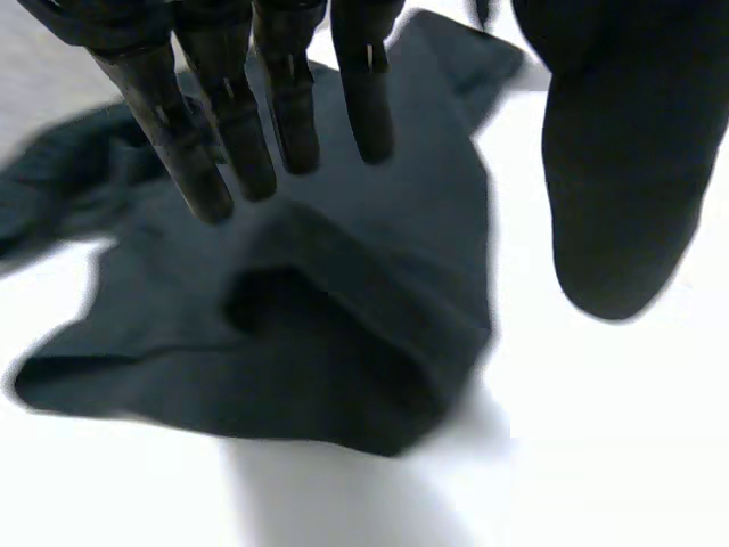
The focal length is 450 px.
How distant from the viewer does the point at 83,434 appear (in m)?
0.211

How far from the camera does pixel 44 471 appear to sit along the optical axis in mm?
202

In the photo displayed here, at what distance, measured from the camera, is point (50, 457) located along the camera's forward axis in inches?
8.10

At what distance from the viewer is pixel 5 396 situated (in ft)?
0.759
